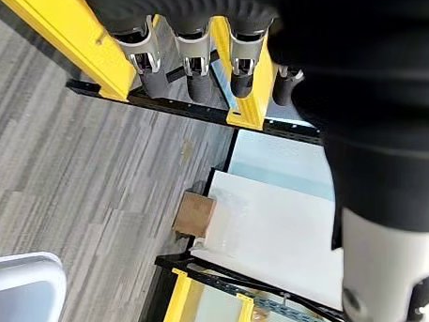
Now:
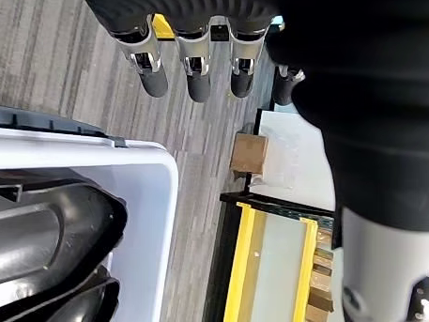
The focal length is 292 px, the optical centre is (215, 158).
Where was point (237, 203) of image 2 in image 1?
[172, 269]
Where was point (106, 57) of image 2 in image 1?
[44, 107]
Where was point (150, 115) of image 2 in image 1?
[86, 169]
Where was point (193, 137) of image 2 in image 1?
[134, 195]
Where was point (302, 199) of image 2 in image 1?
[243, 269]
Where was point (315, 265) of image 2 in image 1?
out of view
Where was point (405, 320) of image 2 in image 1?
on the gripper
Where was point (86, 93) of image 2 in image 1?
[10, 144]
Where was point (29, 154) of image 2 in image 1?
out of view
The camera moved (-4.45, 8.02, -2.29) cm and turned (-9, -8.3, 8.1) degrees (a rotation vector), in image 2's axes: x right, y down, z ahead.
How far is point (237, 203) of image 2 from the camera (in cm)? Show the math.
Match in image 1: (172, 269)
Lens distortion: small
With the camera's turn undone = (172, 269) rotated by (9, 8.3, -8.1) degrees = (228, 220)
Parallax in y = 220 - 203 = 17 px
Pixels from centre = 220 - 158 = 62 px
Depth = (focal length * move down - pixels from centre * move ahead) / parallax = (292 * 8.02 - 62 * (-2.29)) / 17 = (2341.84 - (-141.98)) / 17 = 2483.82 / 17 = 146.1 cm
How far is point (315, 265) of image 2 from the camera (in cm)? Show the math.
Match in image 1: out of view, so can't triangulate
Depth ≈ 140.2 cm
